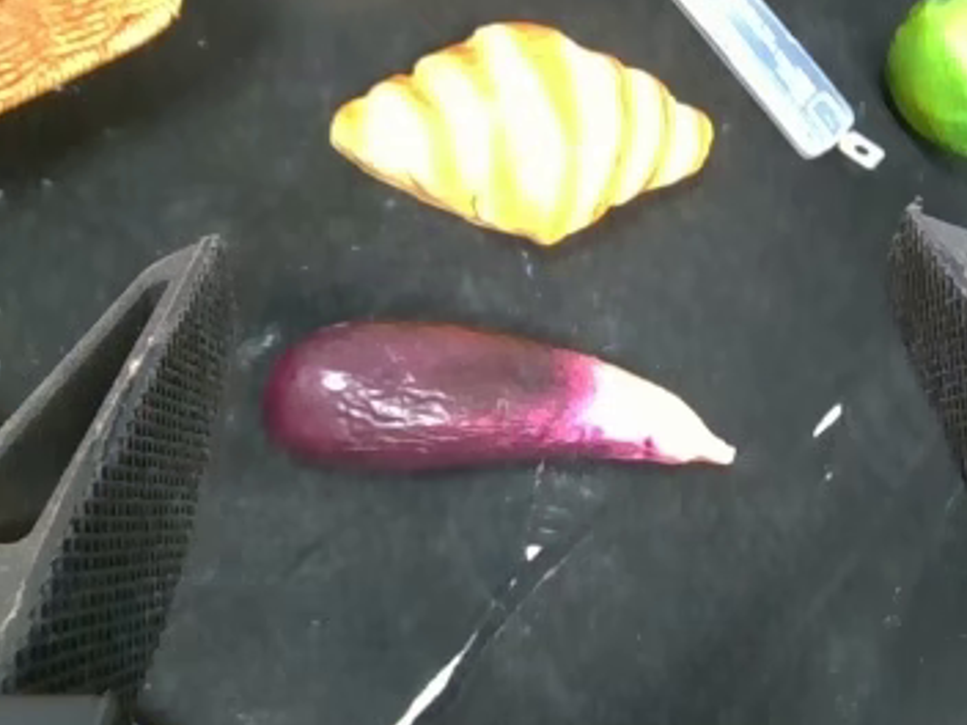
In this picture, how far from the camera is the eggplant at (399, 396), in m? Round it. approx. 0.26 metres
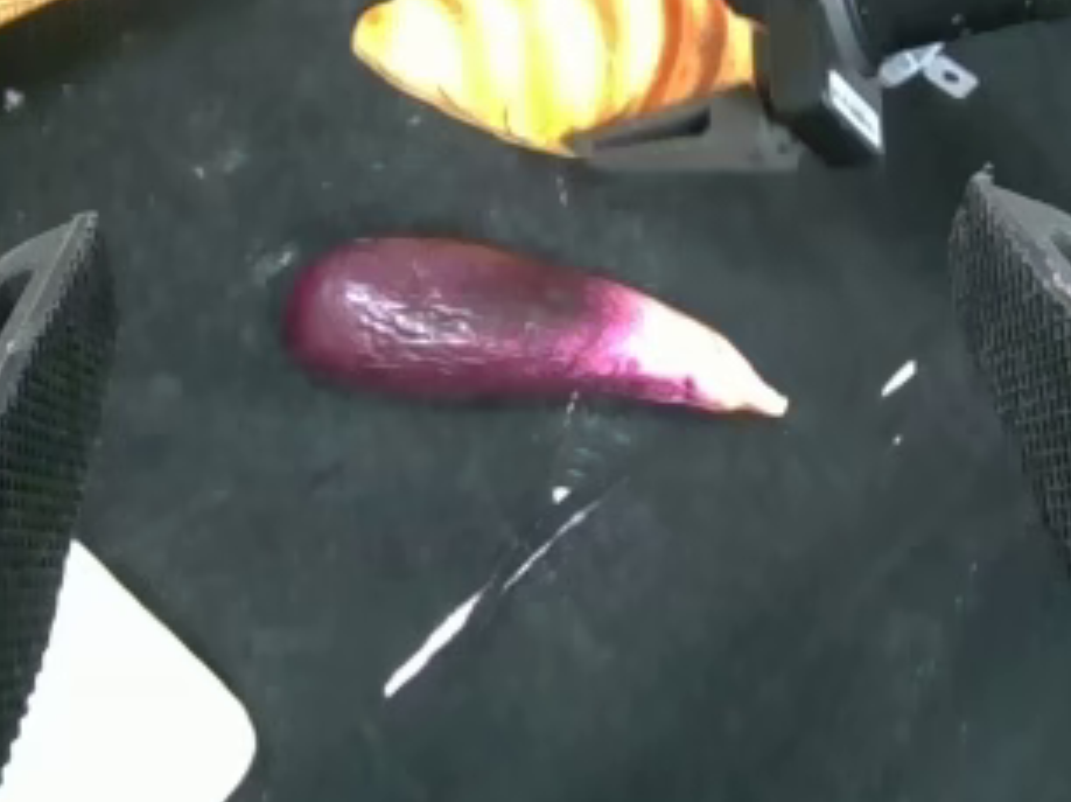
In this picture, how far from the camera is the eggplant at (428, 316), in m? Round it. approx. 0.32 metres
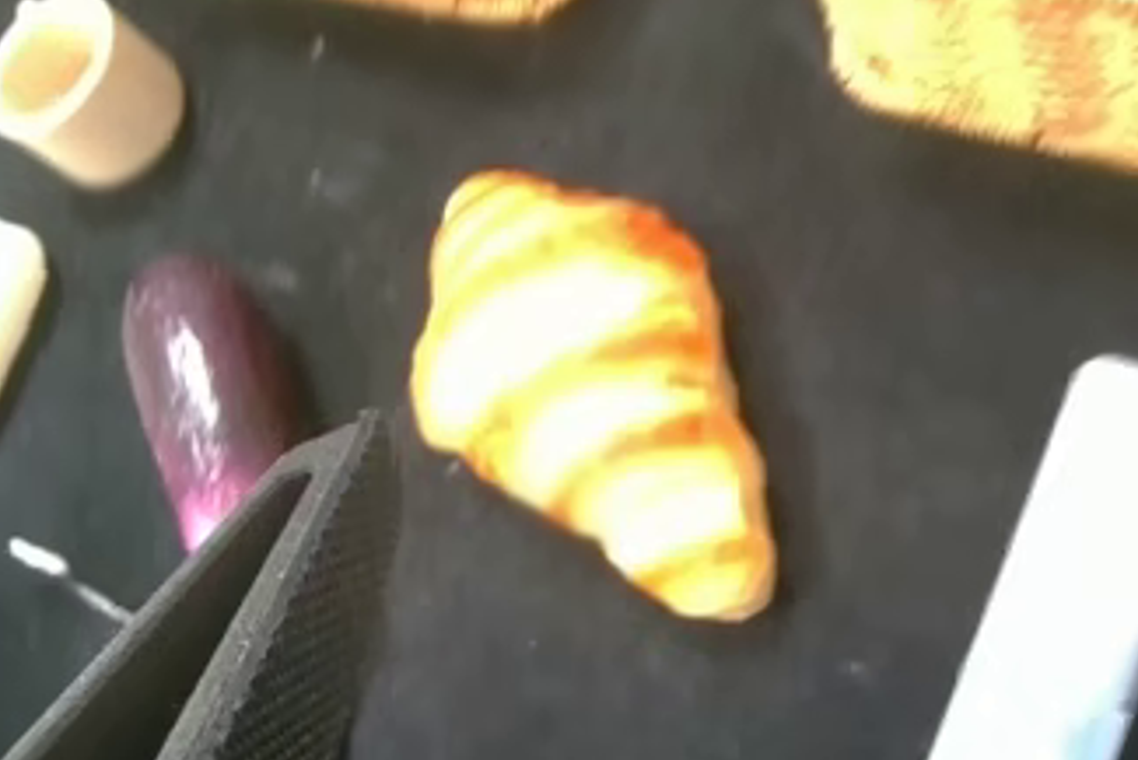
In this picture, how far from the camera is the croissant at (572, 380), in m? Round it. approx. 0.27 metres
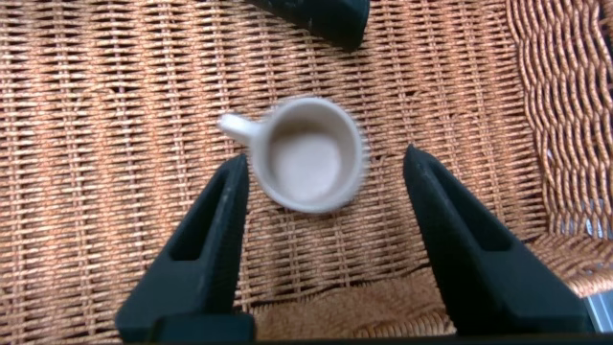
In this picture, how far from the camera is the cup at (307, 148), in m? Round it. approx. 0.17 metres
